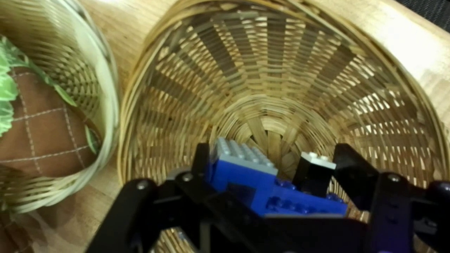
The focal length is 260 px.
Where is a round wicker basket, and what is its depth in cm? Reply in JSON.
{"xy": [281, 53], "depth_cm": 14.7}
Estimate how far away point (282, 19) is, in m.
0.12
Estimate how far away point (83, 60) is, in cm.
19.1
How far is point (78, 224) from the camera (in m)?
0.23
